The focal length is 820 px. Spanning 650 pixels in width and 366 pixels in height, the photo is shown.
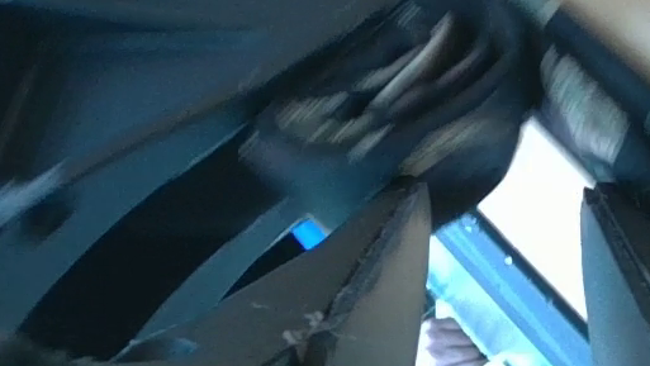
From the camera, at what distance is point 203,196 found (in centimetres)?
17.8

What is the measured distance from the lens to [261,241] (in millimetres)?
178

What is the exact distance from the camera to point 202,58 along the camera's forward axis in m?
0.148

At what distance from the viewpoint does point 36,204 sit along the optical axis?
138 millimetres

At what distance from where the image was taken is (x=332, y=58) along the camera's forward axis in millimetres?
141

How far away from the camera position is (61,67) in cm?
15.8

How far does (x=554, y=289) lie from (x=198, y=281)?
0.193 meters

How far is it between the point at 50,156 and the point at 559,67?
0.088 metres

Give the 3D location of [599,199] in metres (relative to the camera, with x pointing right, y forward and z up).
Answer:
(0.043, 0.124, -0.003)

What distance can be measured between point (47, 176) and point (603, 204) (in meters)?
0.087

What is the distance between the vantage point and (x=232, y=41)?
14.7 centimetres

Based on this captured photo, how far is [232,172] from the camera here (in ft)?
0.586

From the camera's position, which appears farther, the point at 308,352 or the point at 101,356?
the point at 101,356

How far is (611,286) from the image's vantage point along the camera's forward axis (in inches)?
4.01

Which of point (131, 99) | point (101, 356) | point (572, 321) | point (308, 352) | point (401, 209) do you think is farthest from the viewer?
point (572, 321)

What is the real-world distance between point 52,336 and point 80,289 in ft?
0.033

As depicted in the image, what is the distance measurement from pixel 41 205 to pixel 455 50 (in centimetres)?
7.0

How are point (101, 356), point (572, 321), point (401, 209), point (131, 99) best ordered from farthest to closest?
point (572, 321) → point (101, 356) → point (131, 99) → point (401, 209)

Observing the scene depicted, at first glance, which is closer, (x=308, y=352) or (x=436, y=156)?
(x=308, y=352)

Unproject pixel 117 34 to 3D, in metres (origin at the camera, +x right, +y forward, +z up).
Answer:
(-0.036, 0.154, 0.027)

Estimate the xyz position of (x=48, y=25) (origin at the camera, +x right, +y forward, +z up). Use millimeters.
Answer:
(-48, 157, 28)

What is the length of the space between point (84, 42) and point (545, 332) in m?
0.305

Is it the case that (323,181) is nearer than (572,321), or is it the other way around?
(323,181)
